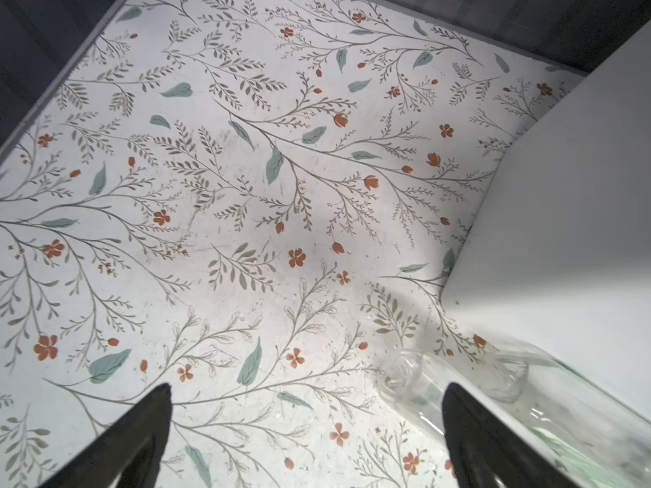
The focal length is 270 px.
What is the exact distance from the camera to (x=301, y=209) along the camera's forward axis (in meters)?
0.260

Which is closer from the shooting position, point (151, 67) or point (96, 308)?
point (96, 308)

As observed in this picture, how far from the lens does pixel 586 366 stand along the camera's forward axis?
18.6 centimetres

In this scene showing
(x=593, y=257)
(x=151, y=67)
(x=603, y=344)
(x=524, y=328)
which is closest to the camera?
(x=593, y=257)

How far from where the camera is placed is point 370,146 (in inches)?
11.47

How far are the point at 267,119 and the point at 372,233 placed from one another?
15.5 centimetres

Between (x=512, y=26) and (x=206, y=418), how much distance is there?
54.0 centimetres

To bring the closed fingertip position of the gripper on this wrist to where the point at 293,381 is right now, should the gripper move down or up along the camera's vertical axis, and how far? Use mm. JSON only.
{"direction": "down", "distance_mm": 52}

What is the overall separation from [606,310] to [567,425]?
0.259 ft

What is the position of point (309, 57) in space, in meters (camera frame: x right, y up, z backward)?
(-0.019, 0.199, -0.313)

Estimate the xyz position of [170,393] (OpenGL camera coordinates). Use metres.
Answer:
(-0.055, -0.049, -0.092)

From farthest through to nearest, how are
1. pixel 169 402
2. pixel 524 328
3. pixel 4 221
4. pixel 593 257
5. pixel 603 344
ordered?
pixel 4 221
pixel 524 328
pixel 603 344
pixel 593 257
pixel 169 402

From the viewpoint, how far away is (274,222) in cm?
25.3

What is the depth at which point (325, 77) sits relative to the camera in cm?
30.8

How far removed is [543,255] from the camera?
0.535ft

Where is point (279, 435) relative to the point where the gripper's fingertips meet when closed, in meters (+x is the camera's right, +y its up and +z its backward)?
(-0.028, -0.085, -0.112)

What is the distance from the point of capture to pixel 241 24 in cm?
31.4

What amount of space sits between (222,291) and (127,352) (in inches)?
3.30

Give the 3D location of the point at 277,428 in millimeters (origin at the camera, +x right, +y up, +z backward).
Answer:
(-37, -132, -207)

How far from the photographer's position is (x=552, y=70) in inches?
14.14

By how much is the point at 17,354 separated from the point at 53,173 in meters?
0.147

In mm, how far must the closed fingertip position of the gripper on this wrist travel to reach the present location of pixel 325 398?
140

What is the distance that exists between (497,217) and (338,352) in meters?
0.165

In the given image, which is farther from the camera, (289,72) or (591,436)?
(289,72)

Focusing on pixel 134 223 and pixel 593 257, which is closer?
pixel 593 257

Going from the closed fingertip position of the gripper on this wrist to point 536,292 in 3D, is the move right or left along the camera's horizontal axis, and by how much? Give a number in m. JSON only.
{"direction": "right", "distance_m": 0.129}

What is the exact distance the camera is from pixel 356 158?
28.5 centimetres
